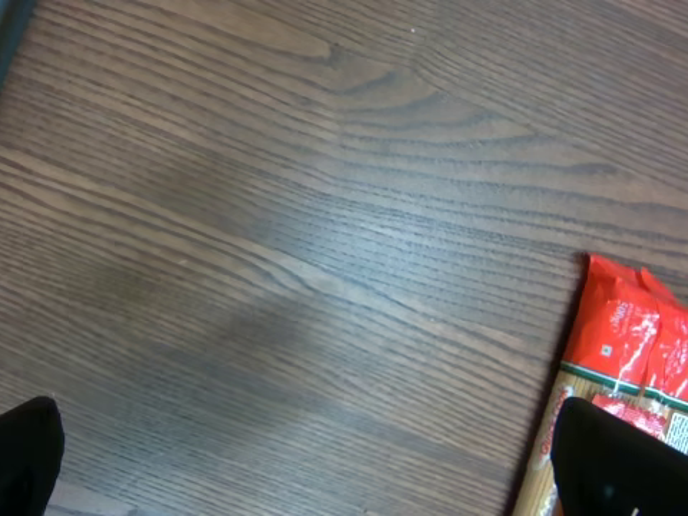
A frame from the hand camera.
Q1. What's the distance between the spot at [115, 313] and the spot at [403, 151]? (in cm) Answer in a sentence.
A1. Taking depth into account, the spot at [115, 313] and the spot at [403, 151] are 18.7 cm apart.

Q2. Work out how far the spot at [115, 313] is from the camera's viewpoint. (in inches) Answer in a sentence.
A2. From where the picture was taken, the spot at [115, 313] is about 9.7 in away.

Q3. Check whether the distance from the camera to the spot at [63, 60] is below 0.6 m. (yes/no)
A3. yes

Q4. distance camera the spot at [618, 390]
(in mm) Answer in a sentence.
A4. The spot at [618, 390] has a depth from the camera of 266 mm.

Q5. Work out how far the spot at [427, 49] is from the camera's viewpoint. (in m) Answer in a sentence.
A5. In camera coordinates, the spot at [427, 49] has a depth of 0.278 m.

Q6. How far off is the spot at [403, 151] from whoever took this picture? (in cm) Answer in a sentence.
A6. The distance between the lens and the spot at [403, 151] is 27.5 cm.

